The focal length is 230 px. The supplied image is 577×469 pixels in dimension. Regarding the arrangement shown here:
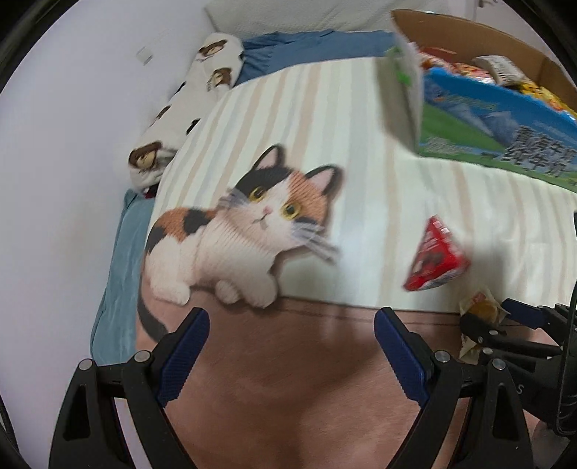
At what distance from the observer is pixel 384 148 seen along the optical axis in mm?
203

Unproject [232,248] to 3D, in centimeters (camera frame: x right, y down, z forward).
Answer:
(-5.0, 1.3, 19.8)

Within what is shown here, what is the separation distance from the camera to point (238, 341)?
0.592 ft

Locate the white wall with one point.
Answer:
[61,143]

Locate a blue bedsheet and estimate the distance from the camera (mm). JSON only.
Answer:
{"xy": [296, 51], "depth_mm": 919}

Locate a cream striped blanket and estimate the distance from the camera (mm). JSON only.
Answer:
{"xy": [326, 117], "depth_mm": 231}

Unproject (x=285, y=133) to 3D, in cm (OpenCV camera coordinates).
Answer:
(-0.3, -11.4, 23.8)

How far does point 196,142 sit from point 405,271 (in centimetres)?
31.6

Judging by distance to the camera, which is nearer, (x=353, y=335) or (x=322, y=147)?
(x=353, y=335)

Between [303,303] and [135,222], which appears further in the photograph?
[135,222]

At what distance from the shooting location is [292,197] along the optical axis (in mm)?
199

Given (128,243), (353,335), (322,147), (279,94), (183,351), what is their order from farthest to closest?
(128,243) → (279,94) → (322,147) → (353,335) → (183,351)

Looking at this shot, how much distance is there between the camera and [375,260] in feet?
0.56

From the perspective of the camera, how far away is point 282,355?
16.8cm

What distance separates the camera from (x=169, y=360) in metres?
0.07

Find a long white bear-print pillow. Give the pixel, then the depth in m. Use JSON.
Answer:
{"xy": [186, 106], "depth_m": 0.757}

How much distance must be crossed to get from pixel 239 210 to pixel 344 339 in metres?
0.15

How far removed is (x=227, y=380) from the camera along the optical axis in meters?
0.17

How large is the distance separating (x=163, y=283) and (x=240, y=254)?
10.9cm

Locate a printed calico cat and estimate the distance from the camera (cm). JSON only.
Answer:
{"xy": [245, 231], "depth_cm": 20.0}

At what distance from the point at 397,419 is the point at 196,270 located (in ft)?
0.76

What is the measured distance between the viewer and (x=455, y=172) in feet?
0.58
